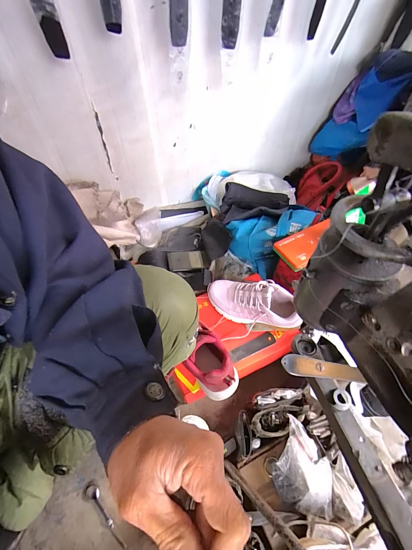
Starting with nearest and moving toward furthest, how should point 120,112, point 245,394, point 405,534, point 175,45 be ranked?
1. point 405,534
2. point 175,45
3. point 120,112
4. point 245,394

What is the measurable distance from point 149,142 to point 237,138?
0.298m

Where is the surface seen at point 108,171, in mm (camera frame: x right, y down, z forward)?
(-240, -255, 661)

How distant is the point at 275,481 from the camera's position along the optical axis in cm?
48.8

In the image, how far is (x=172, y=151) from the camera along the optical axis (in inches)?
28.06

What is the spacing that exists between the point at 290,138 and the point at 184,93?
402 millimetres

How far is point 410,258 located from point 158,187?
2.173 feet

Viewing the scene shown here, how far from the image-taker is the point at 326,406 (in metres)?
0.267

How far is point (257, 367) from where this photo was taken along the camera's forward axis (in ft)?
2.010

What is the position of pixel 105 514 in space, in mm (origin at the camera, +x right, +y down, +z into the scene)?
(-197, 468, 524)

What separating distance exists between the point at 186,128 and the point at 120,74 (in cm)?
20.3

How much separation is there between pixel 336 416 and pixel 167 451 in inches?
6.74

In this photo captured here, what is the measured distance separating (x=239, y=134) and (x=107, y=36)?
442 millimetres

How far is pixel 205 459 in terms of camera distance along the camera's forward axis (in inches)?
7.15

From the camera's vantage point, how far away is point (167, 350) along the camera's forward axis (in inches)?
14.10

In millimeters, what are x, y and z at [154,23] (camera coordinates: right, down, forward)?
(-83, -407, 435)

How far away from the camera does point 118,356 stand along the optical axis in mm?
244

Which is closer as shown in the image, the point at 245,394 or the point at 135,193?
the point at 245,394

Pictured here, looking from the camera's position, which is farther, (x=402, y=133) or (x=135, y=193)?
(x=135, y=193)

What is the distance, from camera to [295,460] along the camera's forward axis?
484 mm

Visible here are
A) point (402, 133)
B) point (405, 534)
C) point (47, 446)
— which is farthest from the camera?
point (47, 446)

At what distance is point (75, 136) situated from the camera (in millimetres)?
564

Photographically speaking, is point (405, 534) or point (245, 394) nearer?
point (405, 534)
